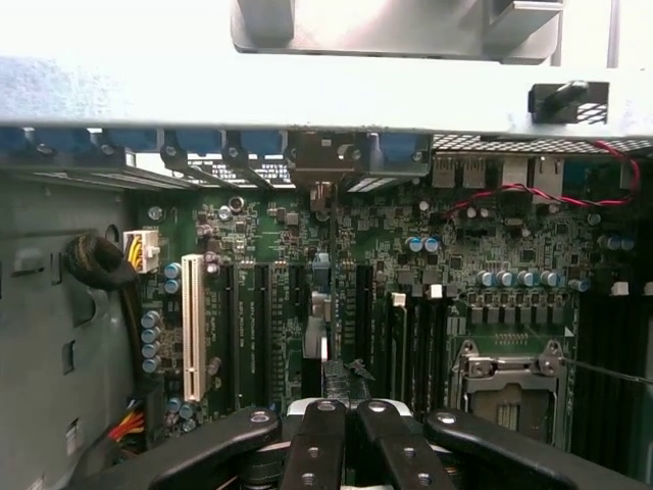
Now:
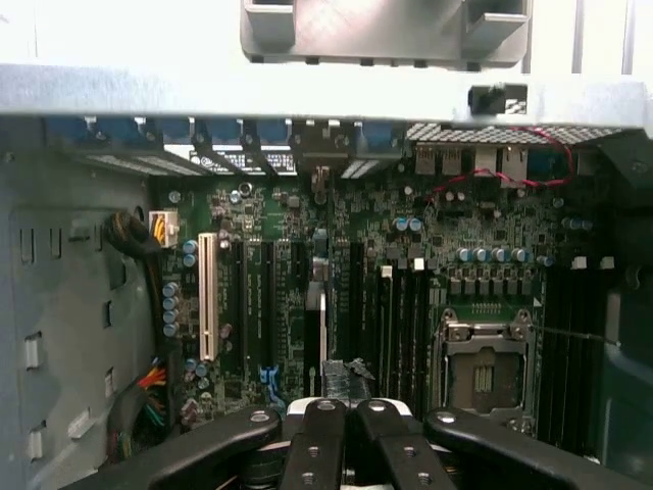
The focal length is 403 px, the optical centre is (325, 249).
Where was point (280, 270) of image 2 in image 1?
[276, 296]
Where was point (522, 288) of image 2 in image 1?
[553, 316]
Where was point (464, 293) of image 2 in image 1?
[487, 322]
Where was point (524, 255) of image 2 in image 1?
[556, 279]
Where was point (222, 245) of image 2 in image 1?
[210, 269]
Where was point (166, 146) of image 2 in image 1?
[130, 161]
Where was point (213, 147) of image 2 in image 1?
[188, 161]
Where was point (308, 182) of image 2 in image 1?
[307, 197]
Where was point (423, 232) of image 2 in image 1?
[440, 253]
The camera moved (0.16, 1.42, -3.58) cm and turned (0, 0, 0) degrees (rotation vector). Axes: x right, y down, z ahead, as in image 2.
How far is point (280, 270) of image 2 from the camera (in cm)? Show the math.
In image 1: (276, 296)
Lens distortion: small
With the camera's turn undone = (276, 296) rotated by (0, 0, 0) degrees = (276, 296)
Shift in y = 296 - 270 = 26 px
Pixels from centre = 296 - 249 = 47 px
Depth = (focal length · move down - pixels from centre · move ahead) / shift = (403 · 1.42 - 47 · (-3.58)) / 26 = (572.26 - (-168.26)) / 26 = 740.52 / 26 = 28.5 cm
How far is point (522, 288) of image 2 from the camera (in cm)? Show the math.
In image 1: (553, 316)
Lens distortion: small
With the camera's turn undone = (553, 316) rotated by (0, 0, 0) degrees = (553, 316)
Shift in x = 553 - 522 = 31 px
Pixels from centre = 553 - 325 = 228 px
Depth = (focal length · move right - pixels from centre · move ahead) / shift = (403 · 0.16 - 228 · (-3.58)) / 31 = (64.48 - (-816.24)) / 31 = 880.72 / 31 = 28.4 cm
